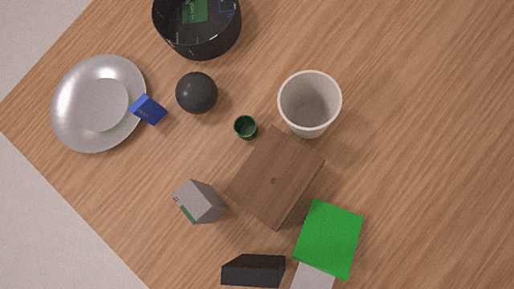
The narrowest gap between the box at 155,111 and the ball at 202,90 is 1 inch.
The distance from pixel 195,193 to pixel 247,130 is 5 inches.
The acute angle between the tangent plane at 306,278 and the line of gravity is 90 deg.
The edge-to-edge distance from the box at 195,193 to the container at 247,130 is 3 inches.
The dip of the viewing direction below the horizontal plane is 74 deg.
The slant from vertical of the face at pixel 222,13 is 90 deg.
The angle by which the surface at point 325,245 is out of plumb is 69 deg.
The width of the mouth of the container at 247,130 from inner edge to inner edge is 1 inch.
